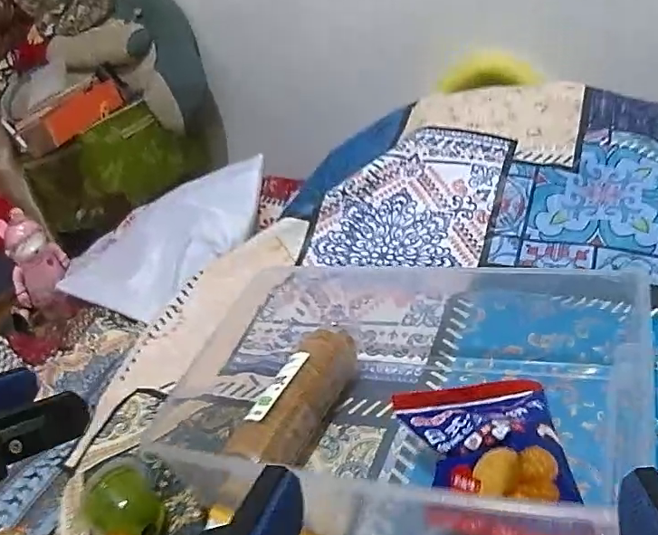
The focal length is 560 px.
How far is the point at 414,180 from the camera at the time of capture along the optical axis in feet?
1.779

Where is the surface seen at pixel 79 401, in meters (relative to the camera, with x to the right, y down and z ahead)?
(-0.103, 0.049, 0.206)

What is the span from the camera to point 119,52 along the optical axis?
1.533 m

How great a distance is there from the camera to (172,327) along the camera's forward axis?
0.511 m

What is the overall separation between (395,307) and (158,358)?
0.703 feet

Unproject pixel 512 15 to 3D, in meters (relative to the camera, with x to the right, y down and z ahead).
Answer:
(0.404, -0.617, 1.201)

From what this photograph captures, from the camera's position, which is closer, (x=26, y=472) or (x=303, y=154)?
(x=26, y=472)

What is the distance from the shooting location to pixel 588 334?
34.6cm

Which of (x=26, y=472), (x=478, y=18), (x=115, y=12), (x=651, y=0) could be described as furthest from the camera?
(x=115, y=12)

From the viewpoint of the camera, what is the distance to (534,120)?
558 mm

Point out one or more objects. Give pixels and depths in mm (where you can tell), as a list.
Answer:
- brown biscuit roll [298,396]: 332 mm
- white pillow [176,247]: 983 mm
- clear plastic bin [637,320]
- blue snack bag [497,442]: 240 mm

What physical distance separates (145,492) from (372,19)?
1340 mm

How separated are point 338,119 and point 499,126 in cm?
108.5

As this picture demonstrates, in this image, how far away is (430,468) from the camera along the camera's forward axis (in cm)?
29.8

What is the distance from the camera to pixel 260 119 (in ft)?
5.655

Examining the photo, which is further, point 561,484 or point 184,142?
point 184,142

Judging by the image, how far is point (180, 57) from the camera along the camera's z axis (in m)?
1.606

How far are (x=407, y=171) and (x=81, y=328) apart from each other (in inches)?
25.63
